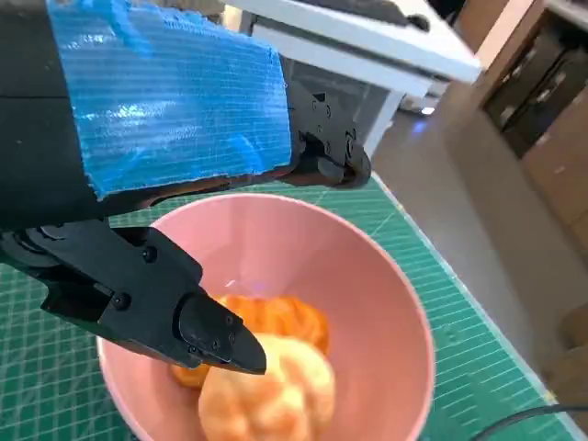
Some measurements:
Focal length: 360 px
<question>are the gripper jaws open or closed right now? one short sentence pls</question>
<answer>The gripper jaws are open.</answer>
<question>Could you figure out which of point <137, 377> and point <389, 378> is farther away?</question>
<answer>Point <389, 378></answer>
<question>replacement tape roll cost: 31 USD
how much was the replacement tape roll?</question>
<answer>31 USD</answer>
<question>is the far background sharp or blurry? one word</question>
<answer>Blurry</answer>
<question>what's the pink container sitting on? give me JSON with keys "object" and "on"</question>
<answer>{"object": "pink container", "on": "green cutting mat"}</answer>
